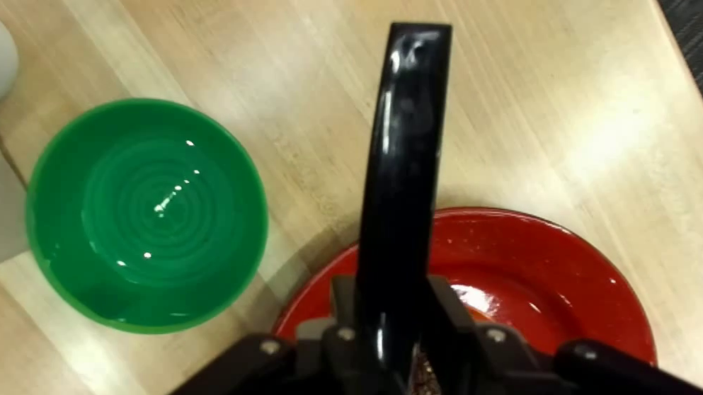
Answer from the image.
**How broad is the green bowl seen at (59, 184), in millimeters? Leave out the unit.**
119

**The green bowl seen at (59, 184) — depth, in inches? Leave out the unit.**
10.6

